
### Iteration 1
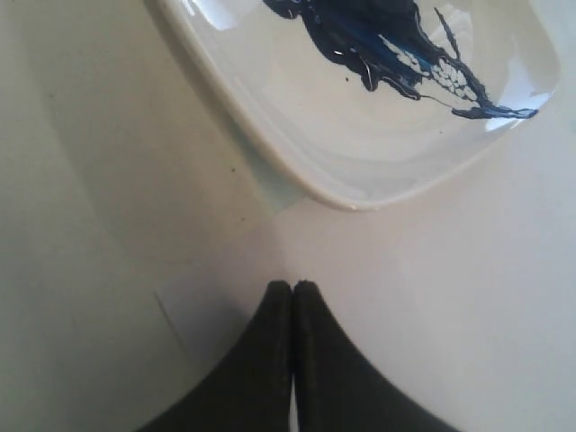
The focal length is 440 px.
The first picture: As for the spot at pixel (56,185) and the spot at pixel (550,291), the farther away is the spot at pixel (550,291).
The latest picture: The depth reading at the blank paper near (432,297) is 7 inches.

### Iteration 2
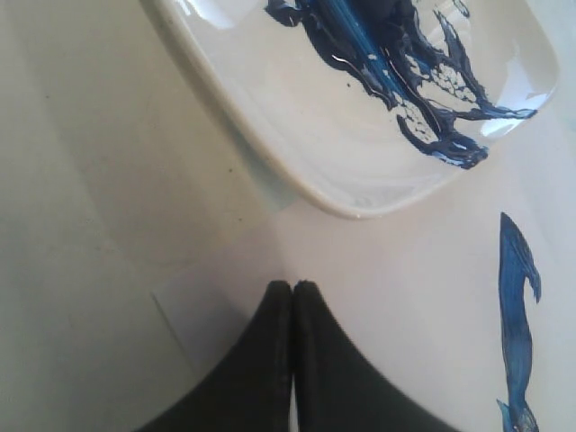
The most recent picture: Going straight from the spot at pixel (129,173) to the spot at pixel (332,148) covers 3 inches.

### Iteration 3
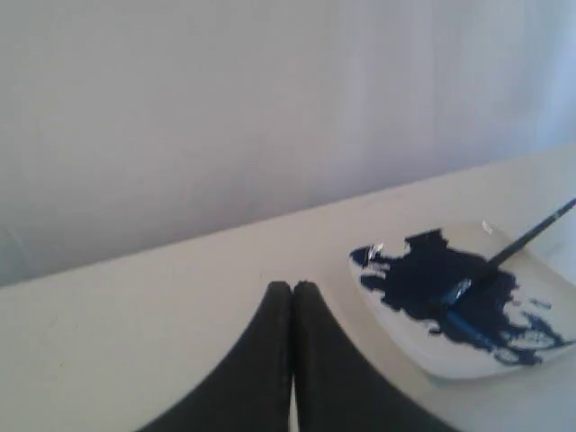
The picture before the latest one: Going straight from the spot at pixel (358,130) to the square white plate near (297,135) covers 1 inch.
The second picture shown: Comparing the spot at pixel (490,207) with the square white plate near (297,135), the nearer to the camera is the square white plate near (297,135).
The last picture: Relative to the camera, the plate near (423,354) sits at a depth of 18 inches.
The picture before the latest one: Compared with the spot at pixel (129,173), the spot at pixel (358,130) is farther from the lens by 2 inches.
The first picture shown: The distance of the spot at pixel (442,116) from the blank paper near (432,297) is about 3 inches.
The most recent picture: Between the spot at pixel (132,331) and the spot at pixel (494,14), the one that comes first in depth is the spot at pixel (132,331).
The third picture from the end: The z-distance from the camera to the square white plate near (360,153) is 6 inches.
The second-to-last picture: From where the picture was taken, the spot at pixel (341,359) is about 3 inches away.
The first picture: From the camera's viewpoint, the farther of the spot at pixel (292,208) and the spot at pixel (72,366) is the spot at pixel (292,208).
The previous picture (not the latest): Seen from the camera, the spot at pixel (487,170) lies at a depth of 9 inches.
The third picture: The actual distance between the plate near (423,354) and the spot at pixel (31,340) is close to 18 inches.
